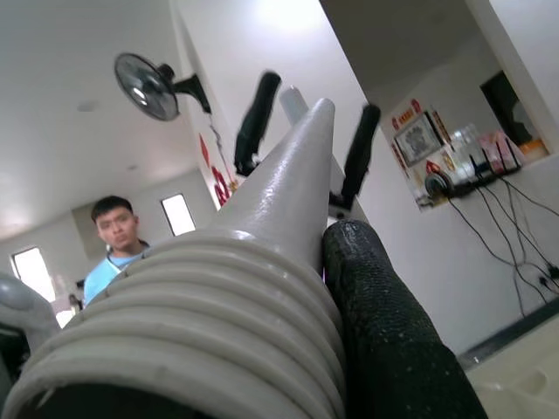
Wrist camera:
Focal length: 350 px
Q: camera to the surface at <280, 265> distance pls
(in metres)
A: Roughly 0.071 m
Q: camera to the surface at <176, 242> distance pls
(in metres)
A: Roughly 0.078 m
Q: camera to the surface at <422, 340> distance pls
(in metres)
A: Roughly 0.063 m
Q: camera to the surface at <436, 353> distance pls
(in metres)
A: Roughly 0.062 m
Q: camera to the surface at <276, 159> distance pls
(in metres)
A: Roughly 0.117 m
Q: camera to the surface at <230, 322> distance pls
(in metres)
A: Roughly 0.065 m
